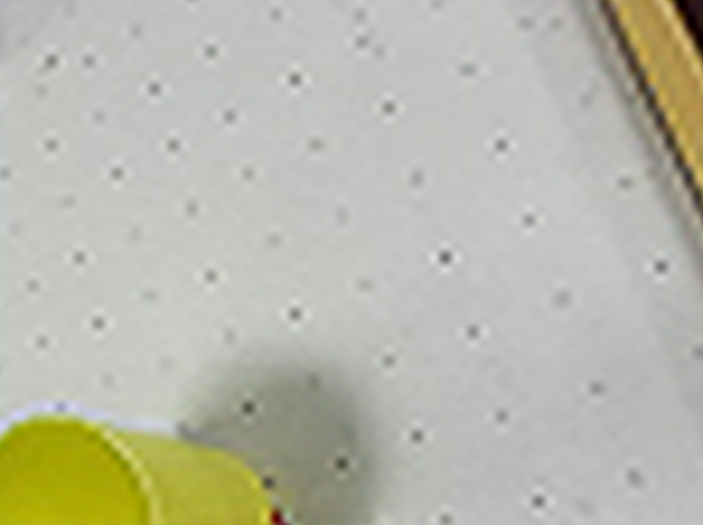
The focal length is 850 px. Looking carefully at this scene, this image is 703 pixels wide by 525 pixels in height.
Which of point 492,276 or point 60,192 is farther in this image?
point 60,192

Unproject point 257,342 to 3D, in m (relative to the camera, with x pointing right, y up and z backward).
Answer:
(-0.031, -0.026, -0.280)

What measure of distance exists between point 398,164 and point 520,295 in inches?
2.20

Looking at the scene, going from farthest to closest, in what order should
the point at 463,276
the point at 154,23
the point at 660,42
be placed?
the point at 154,23, the point at 463,276, the point at 660,42

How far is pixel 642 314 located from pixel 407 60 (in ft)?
0.341

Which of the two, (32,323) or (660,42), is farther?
(32,323)

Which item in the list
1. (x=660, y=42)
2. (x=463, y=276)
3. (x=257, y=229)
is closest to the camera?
(x=660, y=42)

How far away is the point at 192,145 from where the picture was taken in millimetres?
303

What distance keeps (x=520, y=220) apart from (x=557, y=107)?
0.109 feet

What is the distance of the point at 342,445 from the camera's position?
26.3 centimetres

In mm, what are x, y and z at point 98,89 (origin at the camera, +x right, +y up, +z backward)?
(-98, 68, -322)

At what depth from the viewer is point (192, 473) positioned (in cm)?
22.6

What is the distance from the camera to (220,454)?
0.850 ft

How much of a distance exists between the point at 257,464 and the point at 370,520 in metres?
0.041

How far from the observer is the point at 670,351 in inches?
9.32

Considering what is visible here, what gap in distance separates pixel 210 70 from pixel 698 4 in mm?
856

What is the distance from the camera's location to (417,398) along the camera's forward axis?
0.847ft

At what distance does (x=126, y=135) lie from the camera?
31.4cm

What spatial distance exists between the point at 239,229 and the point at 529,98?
9.9cm

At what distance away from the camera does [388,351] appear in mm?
264

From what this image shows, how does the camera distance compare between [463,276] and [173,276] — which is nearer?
[463,276]

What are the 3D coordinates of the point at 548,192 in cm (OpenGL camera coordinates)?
(5.4, 1.9, -25.6)

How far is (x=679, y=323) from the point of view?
0.237m
